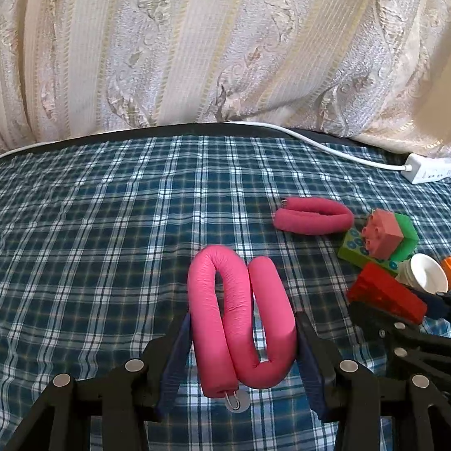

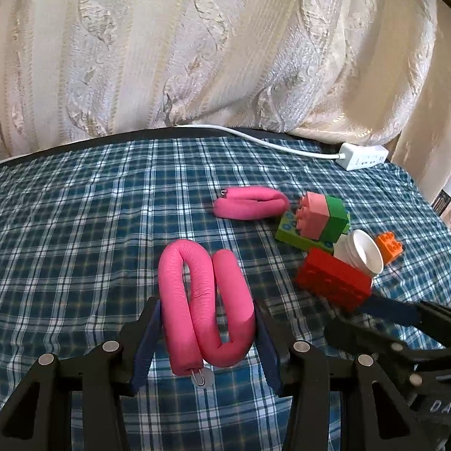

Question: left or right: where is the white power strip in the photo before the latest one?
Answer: right

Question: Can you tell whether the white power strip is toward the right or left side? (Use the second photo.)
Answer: right

